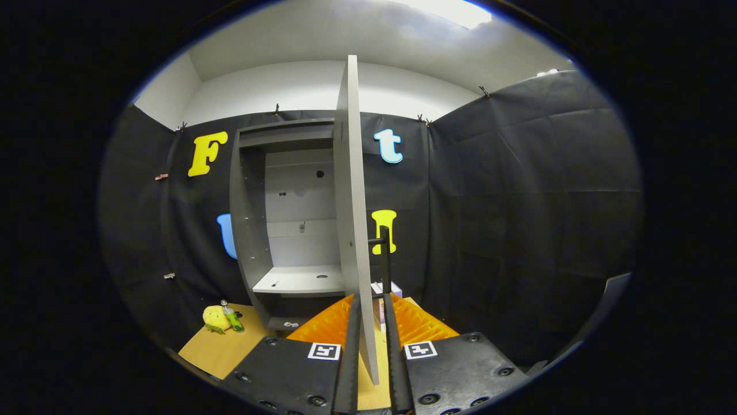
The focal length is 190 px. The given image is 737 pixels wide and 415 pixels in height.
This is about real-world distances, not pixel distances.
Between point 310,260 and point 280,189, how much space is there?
15.22 inches

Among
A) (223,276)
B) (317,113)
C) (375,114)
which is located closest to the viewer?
(223,276)

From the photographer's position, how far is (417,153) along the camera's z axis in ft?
3.647

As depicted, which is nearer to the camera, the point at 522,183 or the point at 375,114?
the point at 522,183

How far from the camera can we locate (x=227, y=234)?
2.422 ft

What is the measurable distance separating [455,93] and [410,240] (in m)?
1.553

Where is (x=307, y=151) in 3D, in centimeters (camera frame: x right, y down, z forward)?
(-29.4, -32.9, 76.9)

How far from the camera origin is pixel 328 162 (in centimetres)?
79.7

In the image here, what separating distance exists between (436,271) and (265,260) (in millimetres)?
963

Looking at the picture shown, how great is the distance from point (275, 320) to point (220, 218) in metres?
0.629

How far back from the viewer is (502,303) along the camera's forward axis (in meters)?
0.634

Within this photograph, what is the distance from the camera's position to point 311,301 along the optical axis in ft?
2.346

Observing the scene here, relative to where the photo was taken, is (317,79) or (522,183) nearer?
(522,183)

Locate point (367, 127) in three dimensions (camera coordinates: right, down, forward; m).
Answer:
(-0.033, -0.601, 1.013)

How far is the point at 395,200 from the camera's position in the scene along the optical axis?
107.4 cm

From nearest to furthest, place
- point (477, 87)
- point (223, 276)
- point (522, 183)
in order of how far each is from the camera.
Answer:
point (522, 183) < point (223, 276) < point (477, 87)

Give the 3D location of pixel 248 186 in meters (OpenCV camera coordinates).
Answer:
(-0.439, -0.116, 0.554)

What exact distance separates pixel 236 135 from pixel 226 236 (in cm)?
60.0

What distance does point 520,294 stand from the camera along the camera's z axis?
1.817 ft

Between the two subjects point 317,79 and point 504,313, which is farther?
point 317,79

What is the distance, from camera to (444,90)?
121.0 centimetres

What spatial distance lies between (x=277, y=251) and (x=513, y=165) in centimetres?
111.8

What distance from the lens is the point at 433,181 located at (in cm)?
111.7
